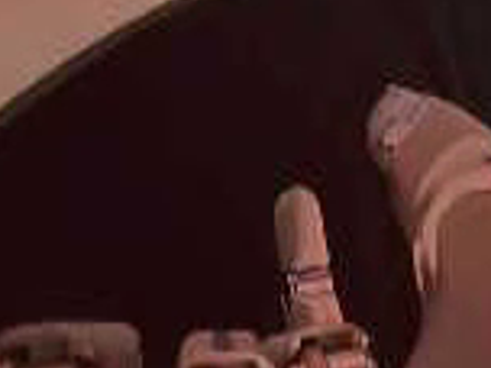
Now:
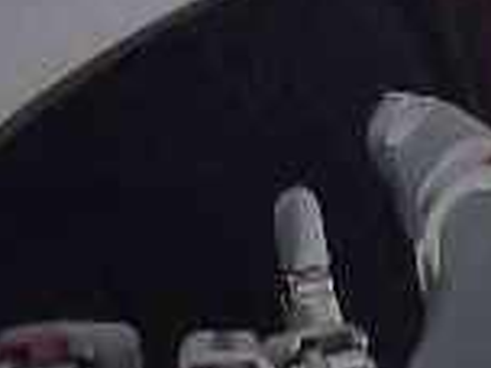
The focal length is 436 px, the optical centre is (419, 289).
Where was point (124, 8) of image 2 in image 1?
[101, 7]
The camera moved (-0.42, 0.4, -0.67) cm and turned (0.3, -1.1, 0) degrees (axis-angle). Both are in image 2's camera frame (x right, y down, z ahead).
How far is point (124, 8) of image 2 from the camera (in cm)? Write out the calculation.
Match in image 1: (101, 7)
Lens distortion: too large to triangulate
Estimated depth ≈ 18.7 cm
